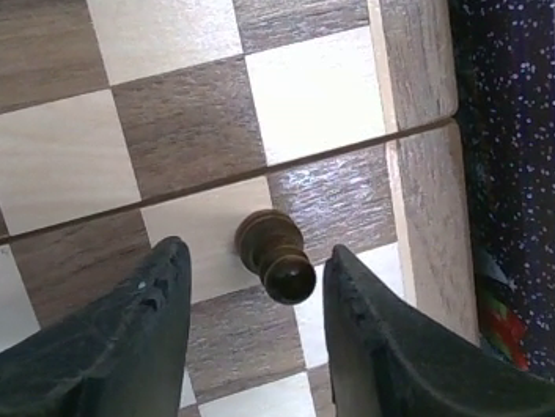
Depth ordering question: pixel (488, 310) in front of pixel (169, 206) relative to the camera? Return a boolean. false
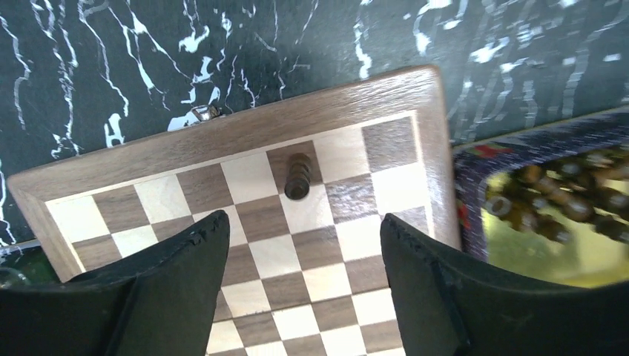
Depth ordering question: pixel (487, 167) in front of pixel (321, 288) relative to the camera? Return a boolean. true
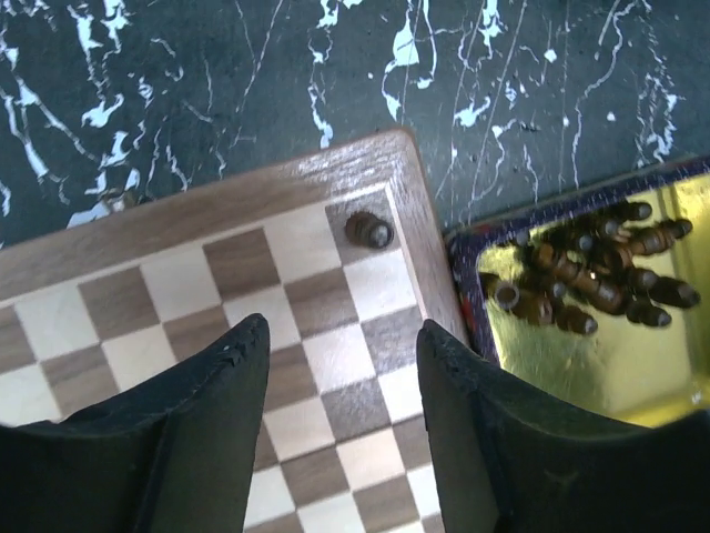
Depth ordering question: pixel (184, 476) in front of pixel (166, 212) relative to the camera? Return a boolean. true
